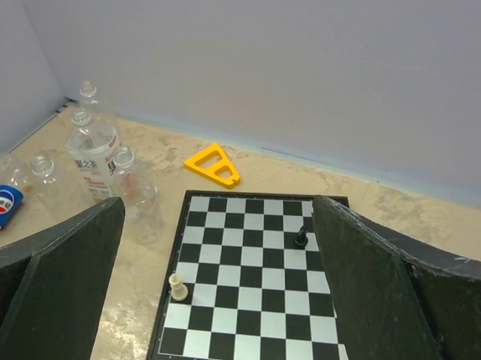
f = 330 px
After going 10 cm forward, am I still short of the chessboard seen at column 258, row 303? no
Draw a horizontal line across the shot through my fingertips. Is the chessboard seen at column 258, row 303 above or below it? below
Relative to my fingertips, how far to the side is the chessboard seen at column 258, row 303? right: 2.4 in
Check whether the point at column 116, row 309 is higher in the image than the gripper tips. no
